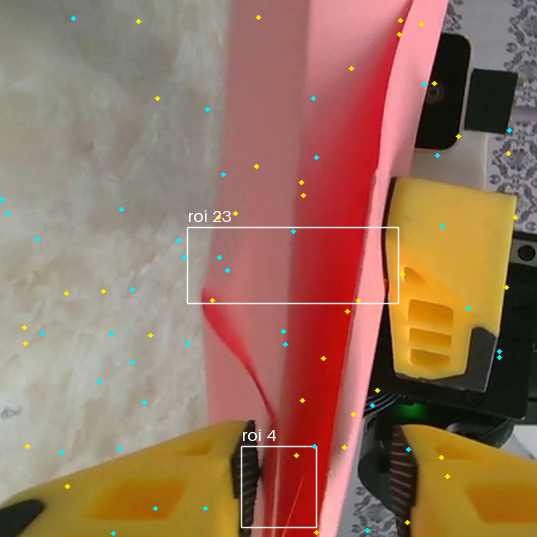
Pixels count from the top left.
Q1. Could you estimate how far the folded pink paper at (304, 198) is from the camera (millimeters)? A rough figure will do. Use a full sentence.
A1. The depth of the folded pink paper at (304, 198) is 93 mm.

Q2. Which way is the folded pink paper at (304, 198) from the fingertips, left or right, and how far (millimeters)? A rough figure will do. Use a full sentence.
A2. Centering the tool tip on the folded pink paper at (304, 198) calls for a sideways translation of 4 mm to the left.

